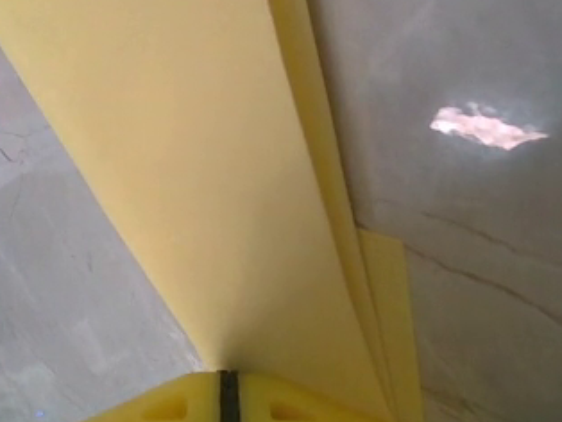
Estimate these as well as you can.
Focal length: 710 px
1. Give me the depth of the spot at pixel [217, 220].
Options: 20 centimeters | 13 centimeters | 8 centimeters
8 centimeters
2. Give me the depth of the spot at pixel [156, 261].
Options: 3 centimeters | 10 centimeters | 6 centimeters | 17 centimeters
10 centimeters
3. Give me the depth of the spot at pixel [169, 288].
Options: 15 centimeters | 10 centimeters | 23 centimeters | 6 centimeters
10 centimeters
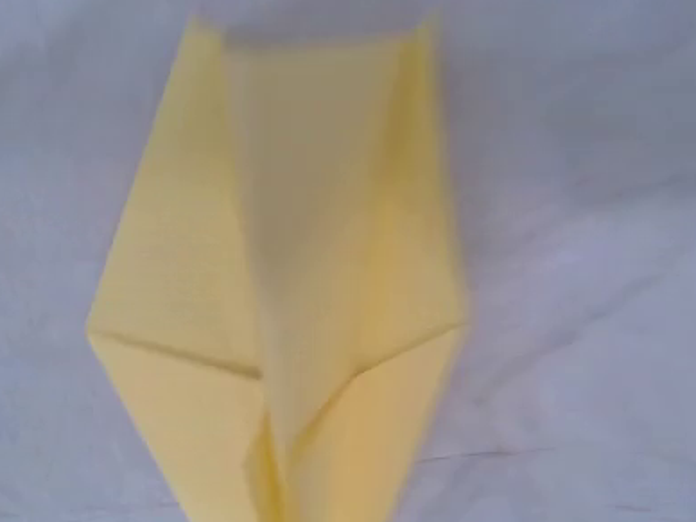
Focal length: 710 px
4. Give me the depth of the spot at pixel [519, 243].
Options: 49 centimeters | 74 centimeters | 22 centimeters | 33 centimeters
22 centimeters
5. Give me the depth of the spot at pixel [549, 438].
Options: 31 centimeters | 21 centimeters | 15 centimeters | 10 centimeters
21 centimeters
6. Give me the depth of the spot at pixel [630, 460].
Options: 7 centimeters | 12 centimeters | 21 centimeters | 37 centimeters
21 centimeters
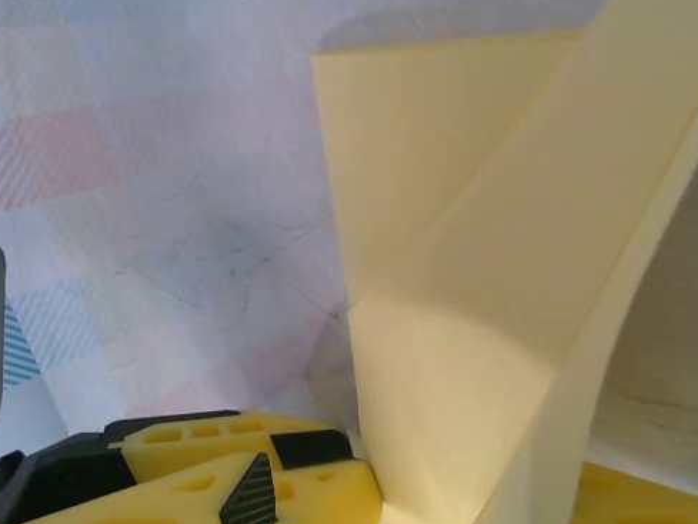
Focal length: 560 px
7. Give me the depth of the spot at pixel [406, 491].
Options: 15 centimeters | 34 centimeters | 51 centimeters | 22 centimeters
15 centimeters
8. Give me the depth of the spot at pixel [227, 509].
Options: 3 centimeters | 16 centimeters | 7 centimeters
7 centimeters
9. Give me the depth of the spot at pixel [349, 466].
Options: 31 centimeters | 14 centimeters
14 centimeters
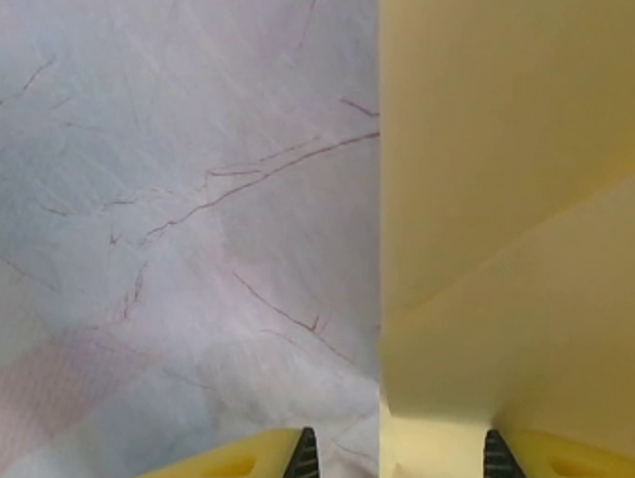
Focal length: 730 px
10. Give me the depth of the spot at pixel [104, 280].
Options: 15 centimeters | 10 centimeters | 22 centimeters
15 centimeters
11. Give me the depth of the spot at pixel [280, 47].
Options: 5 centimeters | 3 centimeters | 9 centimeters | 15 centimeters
9 centimeters
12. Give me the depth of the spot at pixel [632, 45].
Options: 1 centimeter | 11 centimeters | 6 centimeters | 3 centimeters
6 centimeters
